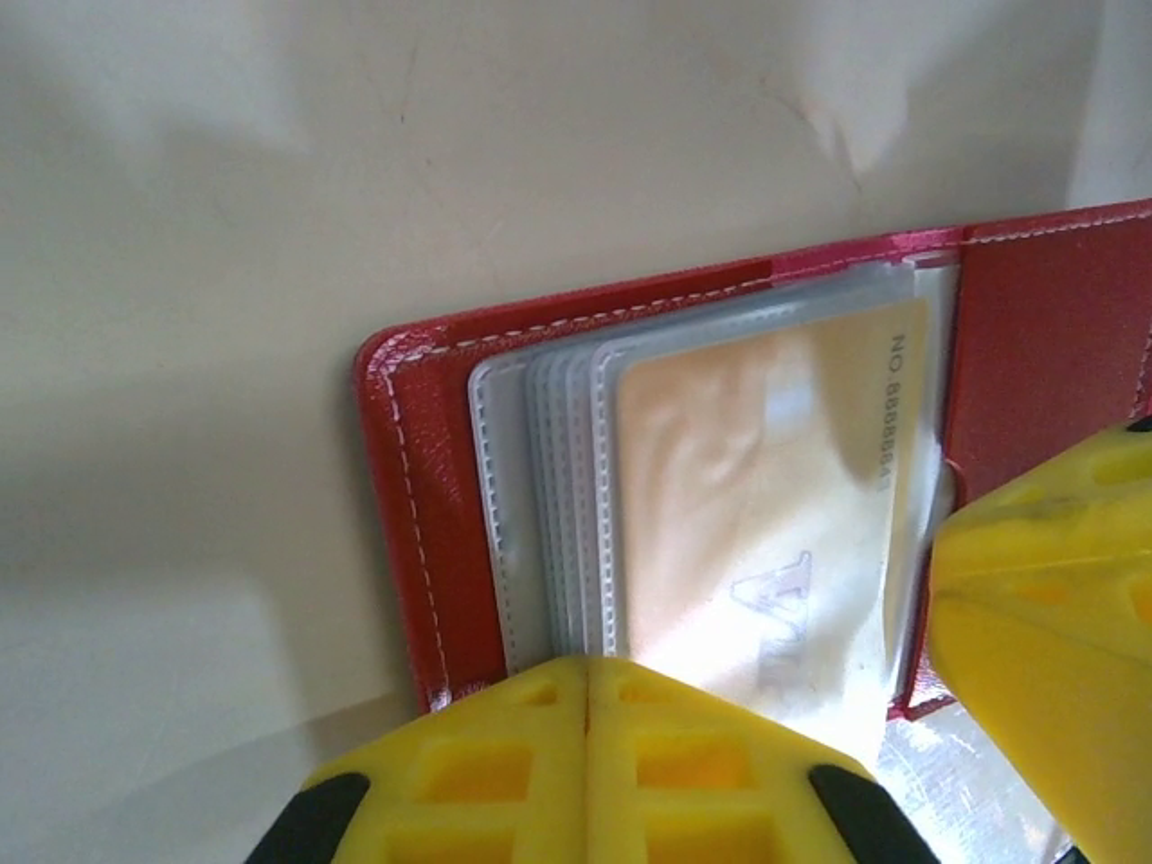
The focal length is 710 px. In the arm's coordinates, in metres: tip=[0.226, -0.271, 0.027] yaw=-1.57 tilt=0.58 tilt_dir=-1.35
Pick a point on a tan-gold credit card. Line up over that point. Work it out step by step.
Tan-gold credit card: at (774, 486)
Where the gripper would land: (550, 654)
Error right in the picture ≈ 0.030 m
Error up in the picture ≈ 0.023 m
Picture right, in the arm's axes = (cos(yaw), sin(yaw)) = (cos(-1.57), sin(-1.57)) = (0.001, -1.000)
Picture up, in the arm's axes = (-sin(yaw), cos(yaw)) = (1.000, 0.001)
Move = error right × picture right + error up × picture up = 0.030 × (0.001, -1.000) + 0.023 × (1.000, 0.001) = (0.023, -0.030) m
New position = tip + move = (0.226, -0.271) + (0.023, -0.030) = (0.249, -0.301) m
Length of the move = √(0.023² + (-0.030)²) = 0.038 m
Already lined up (within 0.02 m)? 0.038 ≥ 0.02, so no
